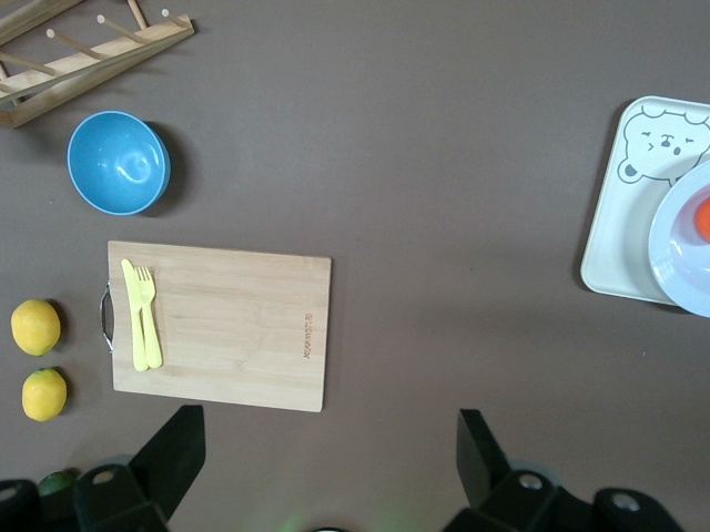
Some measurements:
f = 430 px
Assuming the tray near [661, 141] stays put, should the wooden cutting board near [240, 316] be carried down or up in the picture to reach it?
Up

what move in the camera's directions, left/right, up/down and forward/back, gets the plate near [679, 254] to where the wooden cutting board near [240, 316] is?
619 mm to the left; 90 mm down; 46 mm forward

Please say whether the tray near [661, 141] appears left or right of the wooden cutting board near [240, 316] in the photo.
Right

Robot gripper fingers open to 200 mm: is the wooden cutting board near [240, 316] too wide to fit between them?
Yes

